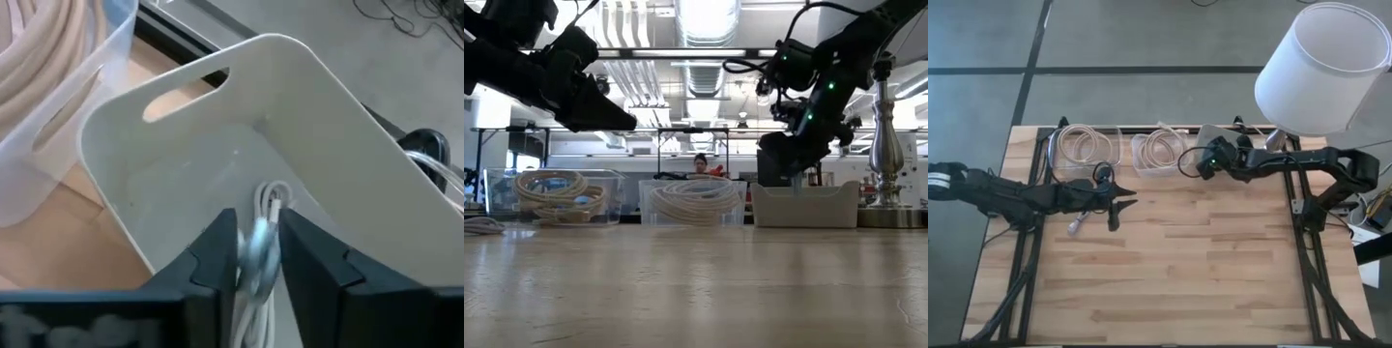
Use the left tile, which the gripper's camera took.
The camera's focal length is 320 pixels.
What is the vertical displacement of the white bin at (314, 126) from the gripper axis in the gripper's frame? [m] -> 0.012 m up
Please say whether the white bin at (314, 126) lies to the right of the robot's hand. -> Yes
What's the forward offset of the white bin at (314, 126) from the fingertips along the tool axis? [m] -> 0.109 m
